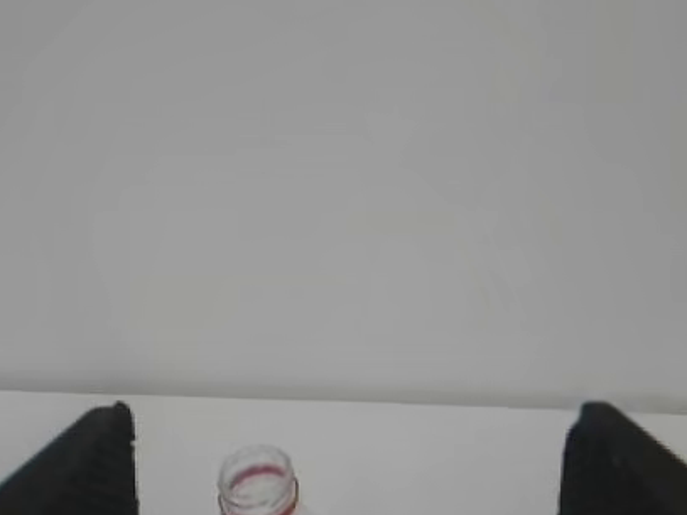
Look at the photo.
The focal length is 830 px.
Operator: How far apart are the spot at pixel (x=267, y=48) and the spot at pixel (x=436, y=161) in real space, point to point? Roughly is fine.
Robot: 5 in
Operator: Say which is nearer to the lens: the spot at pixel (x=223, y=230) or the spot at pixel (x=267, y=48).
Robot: the spot at pixel (x=267, y=48)
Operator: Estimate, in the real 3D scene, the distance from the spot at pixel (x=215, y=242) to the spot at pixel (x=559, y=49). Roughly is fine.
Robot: 11 in
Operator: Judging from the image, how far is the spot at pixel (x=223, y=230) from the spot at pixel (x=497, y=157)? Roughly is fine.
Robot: 8 in
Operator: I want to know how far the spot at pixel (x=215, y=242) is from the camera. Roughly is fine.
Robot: 25 in
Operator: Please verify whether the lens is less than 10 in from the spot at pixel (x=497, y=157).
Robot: no
